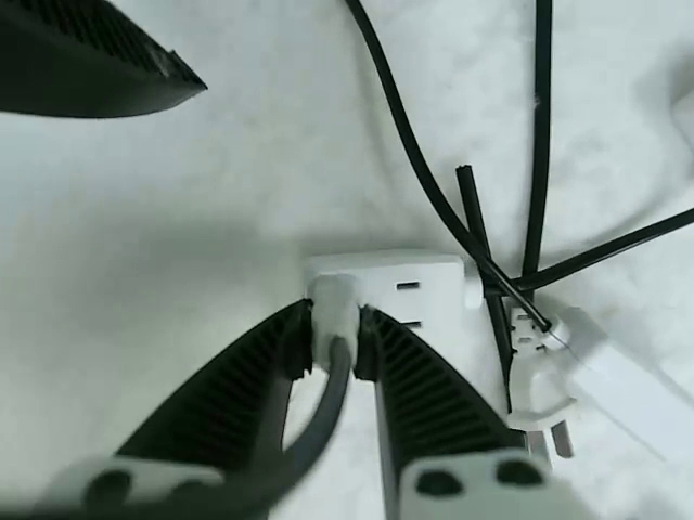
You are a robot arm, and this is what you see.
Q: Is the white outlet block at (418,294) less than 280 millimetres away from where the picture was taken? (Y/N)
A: Y
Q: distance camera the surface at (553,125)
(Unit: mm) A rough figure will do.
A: Around 174 millimetres
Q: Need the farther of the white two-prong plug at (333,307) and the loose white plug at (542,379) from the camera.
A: The loose white plug
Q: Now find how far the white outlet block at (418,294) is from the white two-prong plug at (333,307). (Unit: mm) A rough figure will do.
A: Around 32 millimetres
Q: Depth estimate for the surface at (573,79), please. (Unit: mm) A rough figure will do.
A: Around 174 millimetres
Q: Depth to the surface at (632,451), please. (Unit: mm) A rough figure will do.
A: Around 187 millimetres
